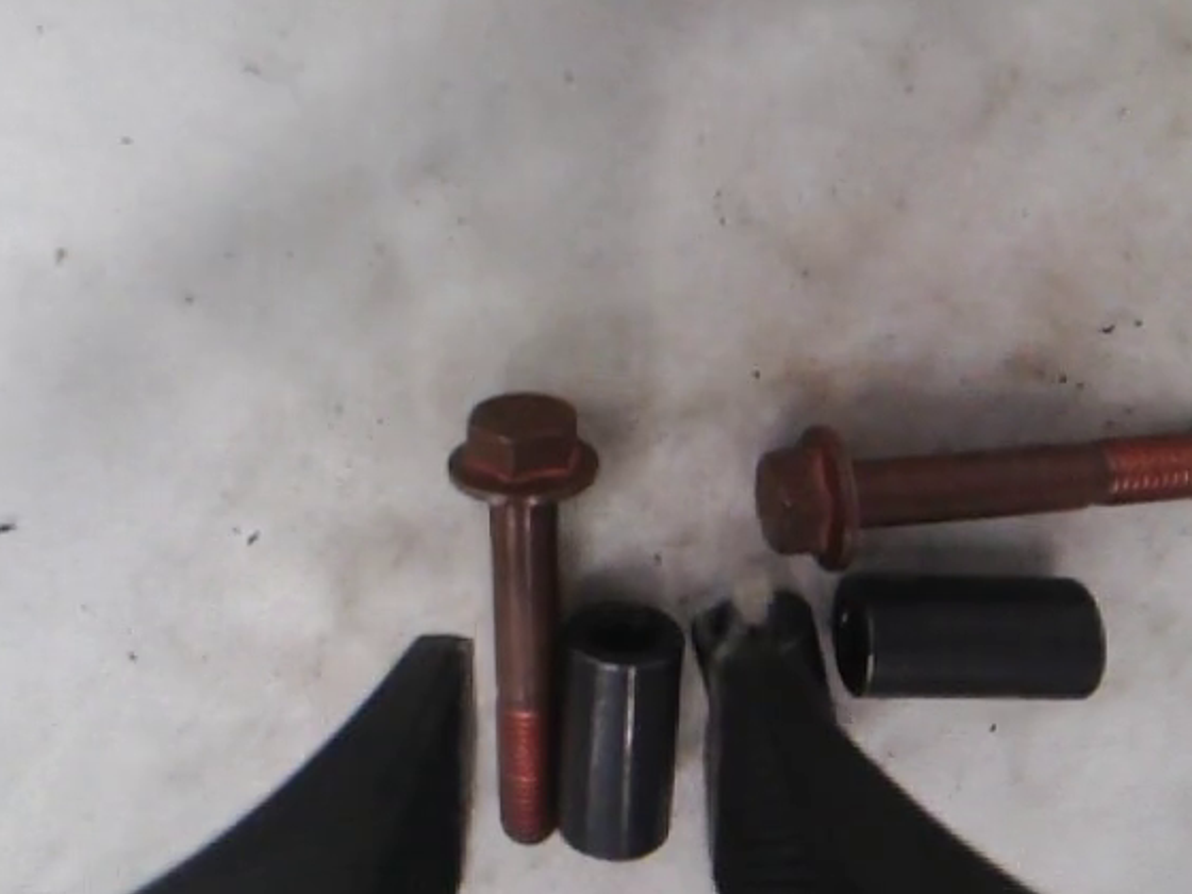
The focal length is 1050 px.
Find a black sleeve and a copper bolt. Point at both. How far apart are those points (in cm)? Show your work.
Black sleeve: at (618, 731), depth ≈ 14.4 cm
Copper bolt: at (518, 646), depth ≈ 14.5 cm
Offset in the image plane ≈ 1.8 cm
Depth offset = 14.5 - 14.4 = 0.1 cm
Distance = √(offset in the image plane² + depth offset²) = √(1.8² + 0.1²) = 1.8 cm
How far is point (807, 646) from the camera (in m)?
0.152
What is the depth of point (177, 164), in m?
0.136
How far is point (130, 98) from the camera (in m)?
0.133
